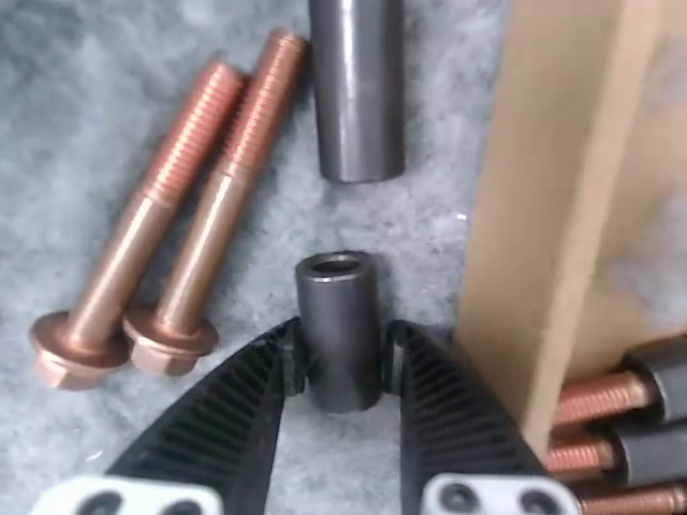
Q1. Estimate the true distance between the surface at <186, 447> and the dark sleeve at pixel <338, 323>. Measure in inches. A rough figure will do.
A1. 2 in

Q2. What's the 3D distance the surface at <344, 405> to the surface at <602, 269> (inches)? A rough figure will do.
A2. 3 in

Q3. Checking: how far is the dark sleeve at pixel <338, 323> from my camera right now (inches)? A rough figure will do.
A3. 5 in

Q4. From this vantage point, how far off is the surface at <186, 447> (inches)? A rough figure will do.
A4. 3 in

Q5. Depth estimate for the surface at <195, 317>, please. Measure in inches. A rough figure will do.
A5. 5 in

Q6. Please report the distance between the lens and the surface at <557, 441>. Measure in inches. A rough figure will do.
A6. 6 in

Q7. depth check: the surface at <344, 405> beyond the surface at <465, 386>? Reply YES or NO.
A7. YES

Q8. Checking: how far is the surface at <340, 201> from my camera right now (inches)? A rough figure will do.
A8. 5 in

